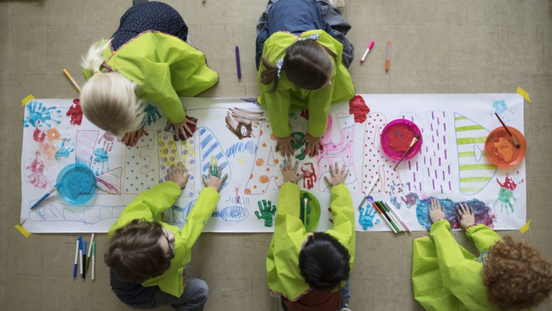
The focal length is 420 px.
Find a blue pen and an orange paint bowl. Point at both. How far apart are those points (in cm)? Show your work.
Blue pen: pixel (81, 254), depth ≈ 147.2 cm
Orange paint bowl: pixel (515, 150), depth ≈ 145.8 cm
Gap across the image ≈ 156.6 cm
Depth gap = 147.2 − 145.8 = 1.4 cm
Distance = √(gap across the image² + depth gap²) = √(156.6² + 1.4²) = 156.6 cm
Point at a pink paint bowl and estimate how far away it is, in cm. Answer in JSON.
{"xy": [400, 139], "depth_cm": 144.8}
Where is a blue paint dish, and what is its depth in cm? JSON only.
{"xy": [76, 183], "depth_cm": 146.3}
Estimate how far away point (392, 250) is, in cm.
146.6
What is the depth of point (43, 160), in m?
1.475
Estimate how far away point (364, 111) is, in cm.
145.7
